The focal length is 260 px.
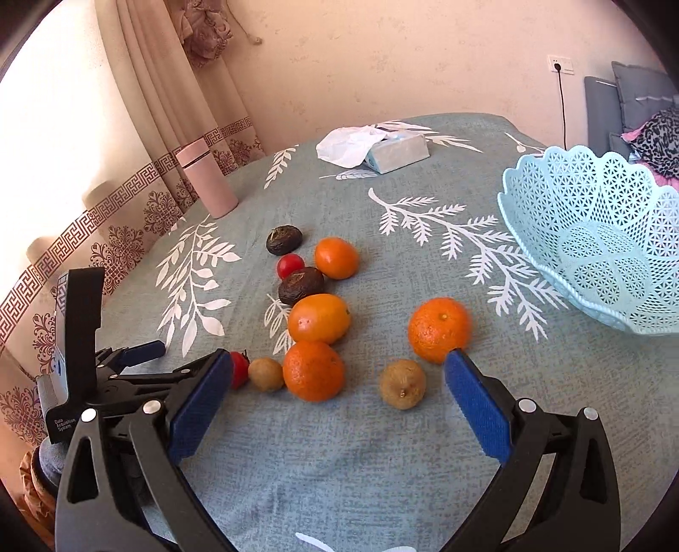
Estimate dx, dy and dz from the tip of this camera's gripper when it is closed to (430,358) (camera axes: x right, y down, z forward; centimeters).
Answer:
(5.3, 0.9, 0.9)

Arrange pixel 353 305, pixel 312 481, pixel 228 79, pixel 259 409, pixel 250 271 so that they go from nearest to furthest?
pixel 312 481 → pixel 259 409 → pixel 353 305 → pixel 250 271 → pixel 228 79

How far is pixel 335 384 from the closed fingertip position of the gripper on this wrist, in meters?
0.028

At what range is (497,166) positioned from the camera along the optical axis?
0.287 m

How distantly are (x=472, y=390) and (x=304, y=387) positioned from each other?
0.301ft

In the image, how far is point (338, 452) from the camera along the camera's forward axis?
0.121m

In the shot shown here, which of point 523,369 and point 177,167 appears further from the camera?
point 177,167

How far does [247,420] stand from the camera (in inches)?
6.08

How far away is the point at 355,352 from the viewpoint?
17.4 centimetres

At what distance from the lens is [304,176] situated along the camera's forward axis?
46.2 cm

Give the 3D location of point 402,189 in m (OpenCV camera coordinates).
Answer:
(0.083, -0.113, 0.310)

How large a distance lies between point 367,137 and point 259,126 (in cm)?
94.9

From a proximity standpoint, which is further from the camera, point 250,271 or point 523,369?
point 250,271

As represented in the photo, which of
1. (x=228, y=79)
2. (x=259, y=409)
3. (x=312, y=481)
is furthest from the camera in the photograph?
(x=228, y=79)

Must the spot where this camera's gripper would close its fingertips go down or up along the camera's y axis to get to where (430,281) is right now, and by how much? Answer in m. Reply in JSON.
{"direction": "up", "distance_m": 0.034}

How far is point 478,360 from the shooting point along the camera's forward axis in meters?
0.137

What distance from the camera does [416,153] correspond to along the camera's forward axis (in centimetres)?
35.3

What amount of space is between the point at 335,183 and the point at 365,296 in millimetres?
235

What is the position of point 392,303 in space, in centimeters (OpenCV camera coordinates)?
(4.3, 1.8, 19.4)

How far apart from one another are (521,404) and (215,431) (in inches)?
7.35

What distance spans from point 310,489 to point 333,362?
0.078 metres

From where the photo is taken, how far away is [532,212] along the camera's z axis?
0.177 m

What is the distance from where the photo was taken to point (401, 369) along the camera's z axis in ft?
0.410

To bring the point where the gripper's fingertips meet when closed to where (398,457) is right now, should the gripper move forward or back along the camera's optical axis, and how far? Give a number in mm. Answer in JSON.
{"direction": "back", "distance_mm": 18}

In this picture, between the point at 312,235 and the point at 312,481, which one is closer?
the point at 312,481

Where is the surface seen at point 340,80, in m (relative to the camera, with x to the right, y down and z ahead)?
(0.018, -0.830, 0.861)

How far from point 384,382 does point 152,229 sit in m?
0.706
